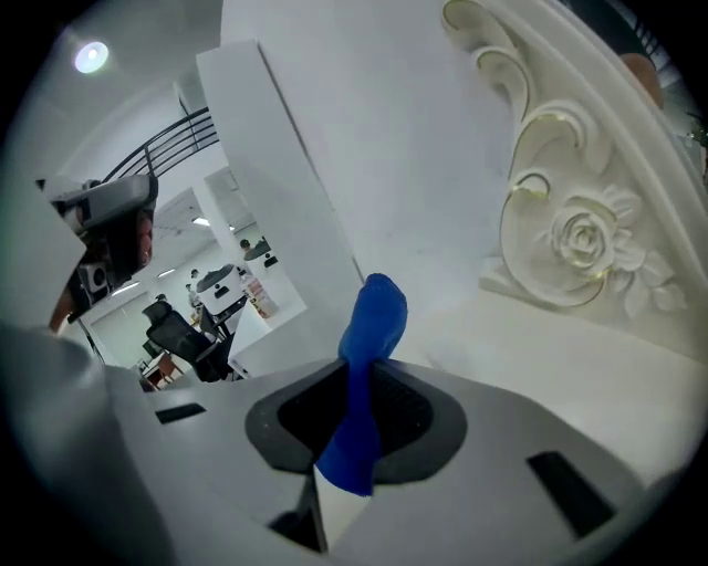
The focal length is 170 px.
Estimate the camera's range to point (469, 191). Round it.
About 18 cm.

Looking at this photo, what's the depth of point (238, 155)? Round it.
About 39 cm.

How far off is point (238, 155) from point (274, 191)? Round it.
About 18 cm.

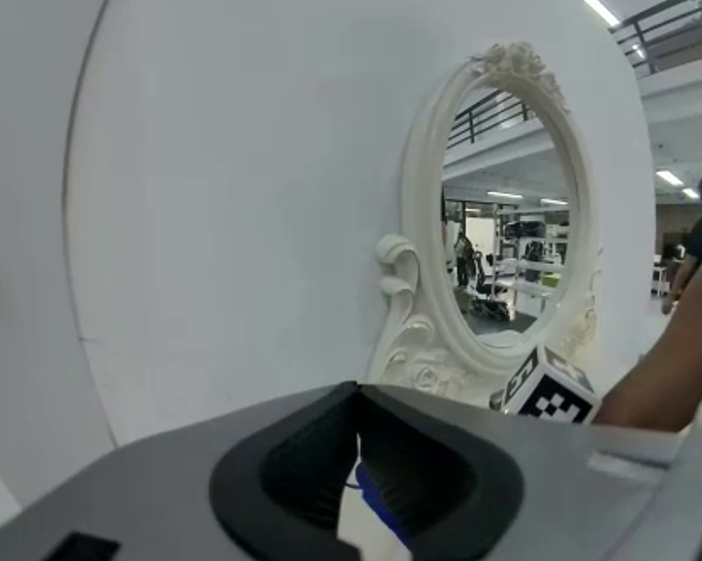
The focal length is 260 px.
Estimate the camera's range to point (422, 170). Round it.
About 37 cm.

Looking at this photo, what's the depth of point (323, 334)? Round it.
About 43 cm.

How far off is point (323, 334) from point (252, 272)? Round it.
About 15 cm.

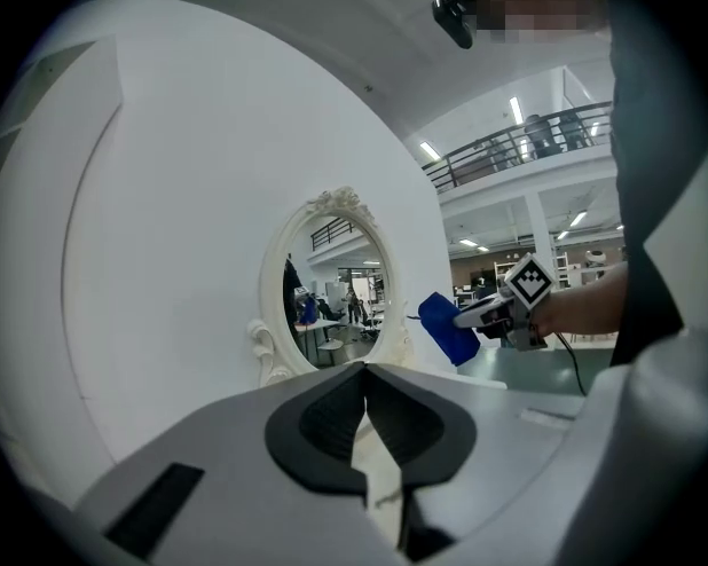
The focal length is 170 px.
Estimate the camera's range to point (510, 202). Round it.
About 212 cm.

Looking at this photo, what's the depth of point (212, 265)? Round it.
About 37 cm.

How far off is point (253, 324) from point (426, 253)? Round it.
About 95 cm.

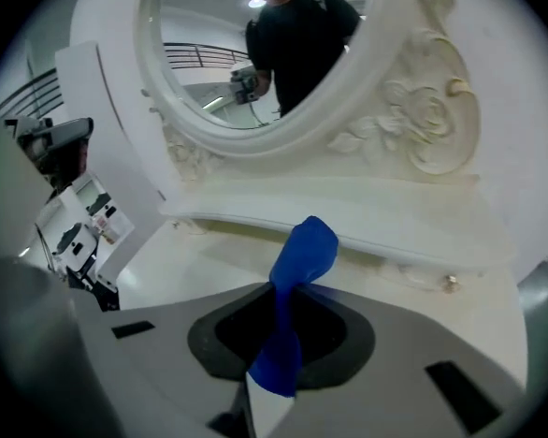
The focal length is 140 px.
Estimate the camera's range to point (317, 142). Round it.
About 19 cm.

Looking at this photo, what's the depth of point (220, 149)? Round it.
About 26 cm.

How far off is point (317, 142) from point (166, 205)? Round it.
About 44 cm.

